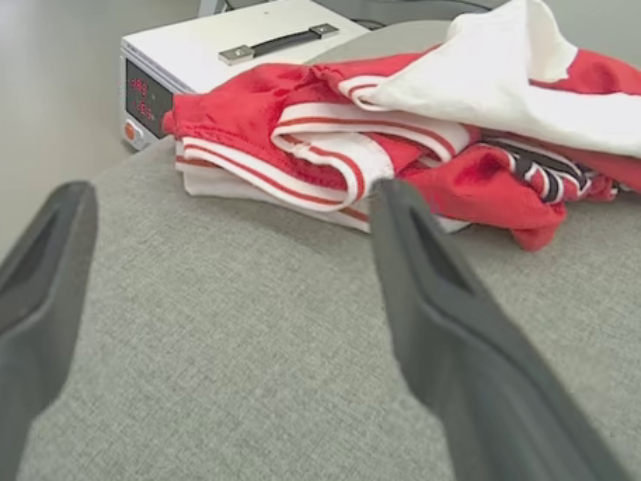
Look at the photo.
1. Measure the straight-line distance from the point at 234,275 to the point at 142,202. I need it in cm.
7.1
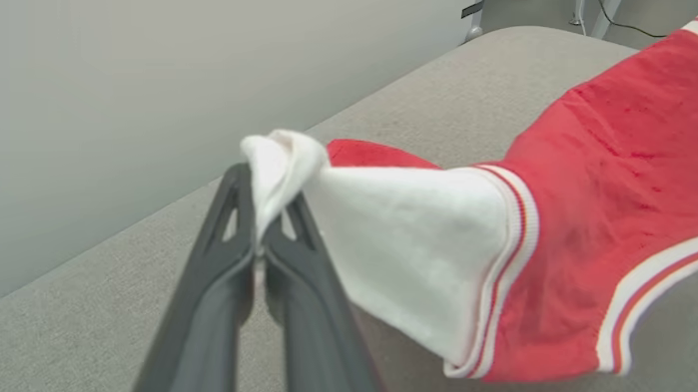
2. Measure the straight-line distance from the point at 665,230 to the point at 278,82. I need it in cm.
58.1
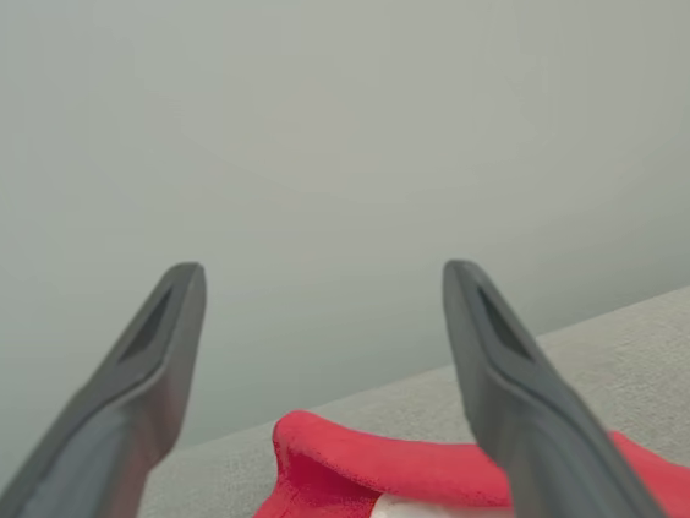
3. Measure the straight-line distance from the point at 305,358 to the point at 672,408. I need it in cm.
36.8
